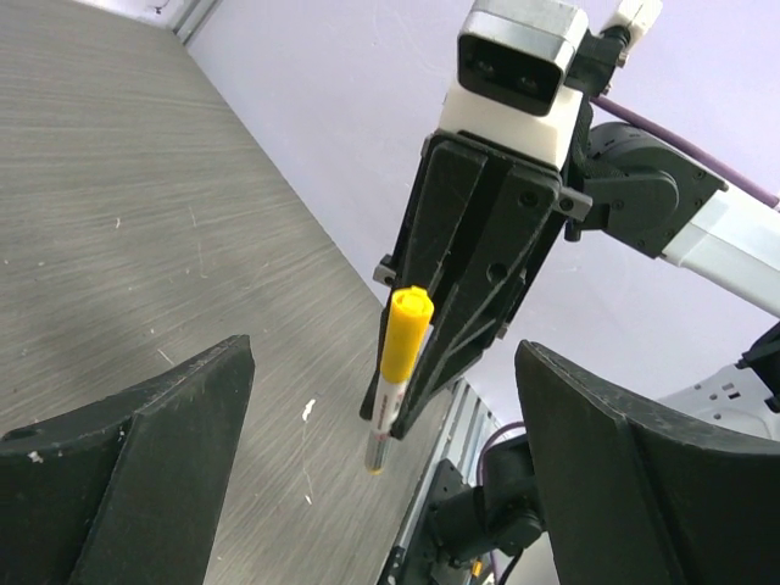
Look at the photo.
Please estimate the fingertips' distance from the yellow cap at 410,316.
1.9 centimetres.
